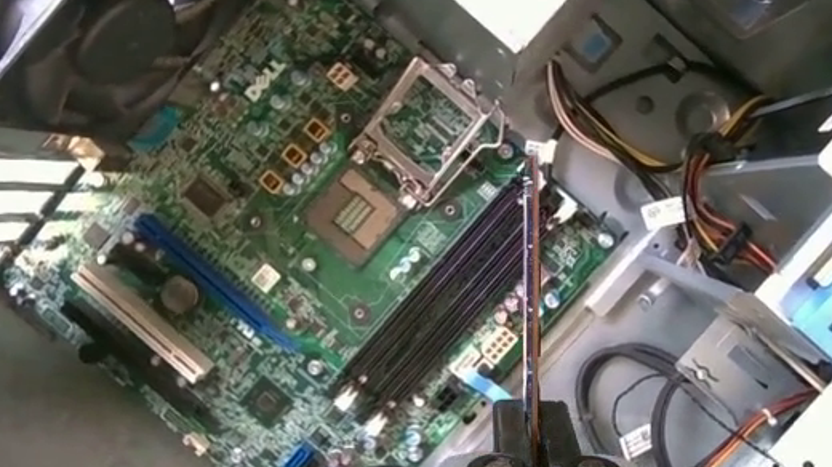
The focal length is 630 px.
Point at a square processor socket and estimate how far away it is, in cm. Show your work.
Position in the image: (352, 215)
Opposite edges: (324, 191), (382, 240)
Size in the image = √((382 − 324)² + (240 − 191)²) = 76 px
Real size ≈ 4.1 cm
Distance from the camera = focal length × real size / size in the image = 630 × 4.1 / 76 = 34.0 cm
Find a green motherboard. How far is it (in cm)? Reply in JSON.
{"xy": [247, 178], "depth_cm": 34.2}
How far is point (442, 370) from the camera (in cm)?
34.6
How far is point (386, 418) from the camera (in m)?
0.335
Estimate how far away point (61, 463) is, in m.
0.285
